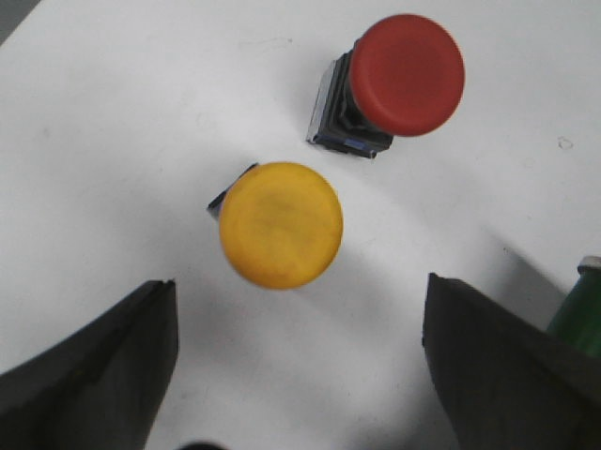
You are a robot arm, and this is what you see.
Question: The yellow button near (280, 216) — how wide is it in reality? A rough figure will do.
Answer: 4cm

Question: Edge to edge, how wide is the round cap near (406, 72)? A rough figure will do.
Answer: 4cm

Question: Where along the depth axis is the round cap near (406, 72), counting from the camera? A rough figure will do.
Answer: 15cm

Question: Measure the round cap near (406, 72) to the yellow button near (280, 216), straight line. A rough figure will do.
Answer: 6cm

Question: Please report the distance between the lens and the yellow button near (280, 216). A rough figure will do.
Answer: 14cm

